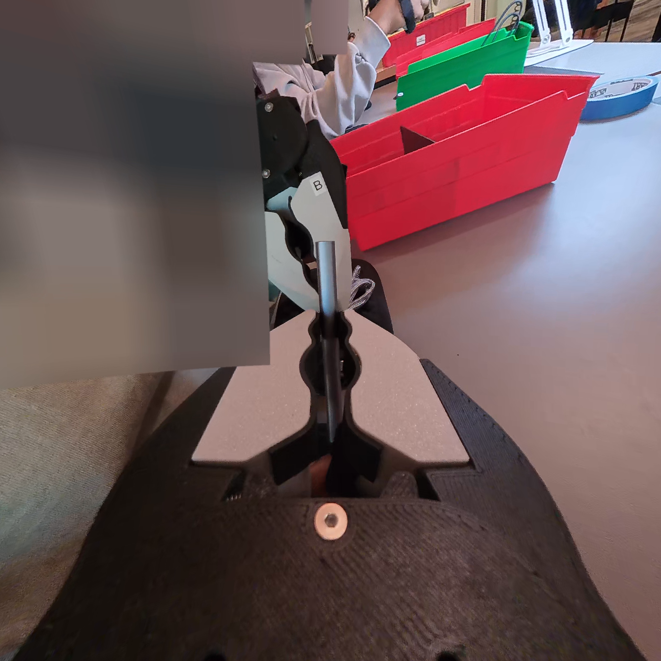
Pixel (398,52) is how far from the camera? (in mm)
Around 1359 millimetres
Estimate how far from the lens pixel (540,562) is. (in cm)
Around 4.9 centimetres
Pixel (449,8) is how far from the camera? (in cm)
Around 412.3 centimetres
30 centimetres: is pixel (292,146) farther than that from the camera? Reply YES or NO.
NO
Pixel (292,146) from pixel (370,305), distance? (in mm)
Around 155 millimetres
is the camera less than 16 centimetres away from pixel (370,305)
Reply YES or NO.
NO
